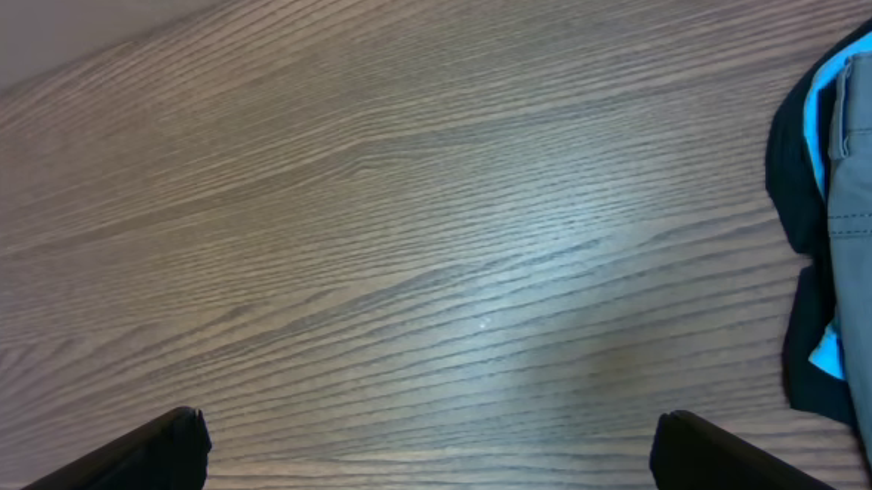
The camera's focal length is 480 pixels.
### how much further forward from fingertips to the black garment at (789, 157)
19.8 cm.

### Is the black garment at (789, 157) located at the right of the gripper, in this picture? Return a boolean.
True

